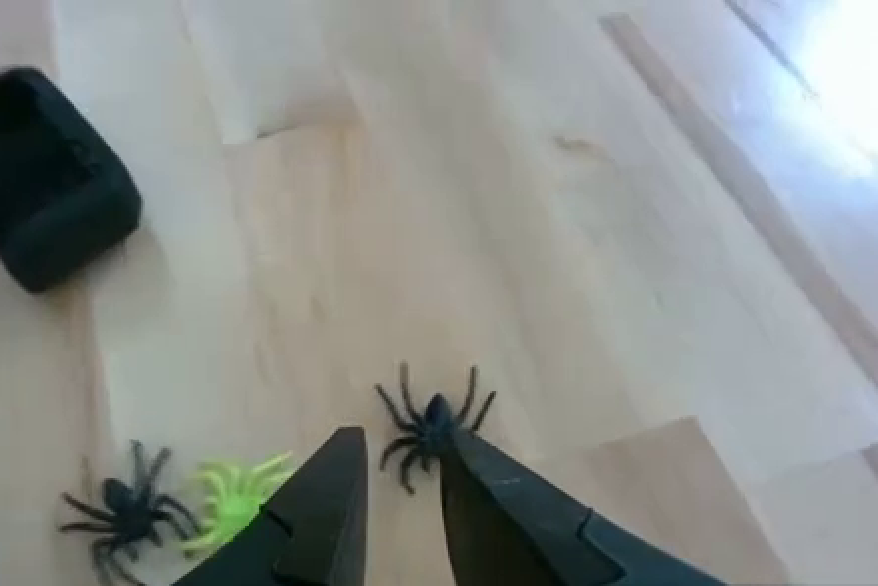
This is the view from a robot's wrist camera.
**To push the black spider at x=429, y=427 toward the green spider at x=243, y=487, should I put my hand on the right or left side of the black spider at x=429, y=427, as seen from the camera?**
right

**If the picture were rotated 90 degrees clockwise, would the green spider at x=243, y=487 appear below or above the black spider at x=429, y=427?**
above

